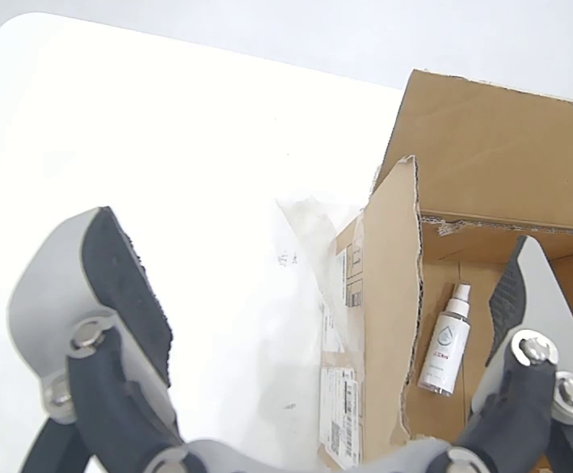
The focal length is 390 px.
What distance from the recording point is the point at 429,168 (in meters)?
0.310

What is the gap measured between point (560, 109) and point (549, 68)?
5.190 ft

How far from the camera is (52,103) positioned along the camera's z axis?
483 mm

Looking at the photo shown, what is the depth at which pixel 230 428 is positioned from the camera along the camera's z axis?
1.403ft

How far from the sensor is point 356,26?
1.360 metres

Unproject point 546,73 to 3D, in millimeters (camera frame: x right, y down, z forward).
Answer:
(1069, -672, 1450)

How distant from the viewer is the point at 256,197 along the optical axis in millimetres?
492

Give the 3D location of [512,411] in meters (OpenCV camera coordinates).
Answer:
(0.043, 0.034, 0.071)

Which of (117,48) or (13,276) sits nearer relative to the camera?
(13,276)

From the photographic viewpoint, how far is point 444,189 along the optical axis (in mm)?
326

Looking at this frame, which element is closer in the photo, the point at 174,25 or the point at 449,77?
the point at 449,77

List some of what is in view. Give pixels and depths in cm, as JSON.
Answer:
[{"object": "white tabletop", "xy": [85, 180], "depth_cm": 46.8}]

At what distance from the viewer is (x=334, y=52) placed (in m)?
1.318

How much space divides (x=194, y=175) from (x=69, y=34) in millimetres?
257

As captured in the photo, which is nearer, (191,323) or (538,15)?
(191,323)

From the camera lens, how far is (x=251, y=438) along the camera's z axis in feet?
1.403

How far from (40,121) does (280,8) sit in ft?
3.661

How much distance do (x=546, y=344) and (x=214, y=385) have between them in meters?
0.404
